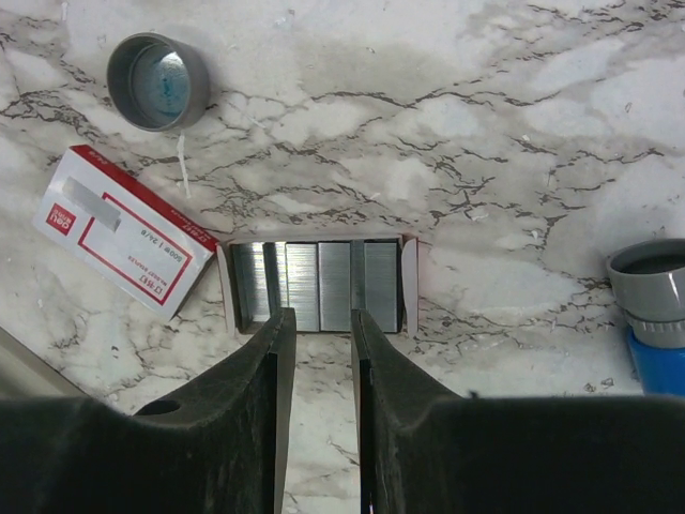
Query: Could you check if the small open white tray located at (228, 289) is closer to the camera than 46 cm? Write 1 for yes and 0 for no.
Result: 1
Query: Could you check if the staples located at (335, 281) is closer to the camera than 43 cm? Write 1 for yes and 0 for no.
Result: 1
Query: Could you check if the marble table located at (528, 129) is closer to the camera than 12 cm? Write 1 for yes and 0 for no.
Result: 0
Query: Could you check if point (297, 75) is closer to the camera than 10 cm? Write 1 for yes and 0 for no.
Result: 0
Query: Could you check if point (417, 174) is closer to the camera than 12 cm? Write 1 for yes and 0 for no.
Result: 0
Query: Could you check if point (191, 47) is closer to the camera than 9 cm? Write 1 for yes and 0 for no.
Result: 0
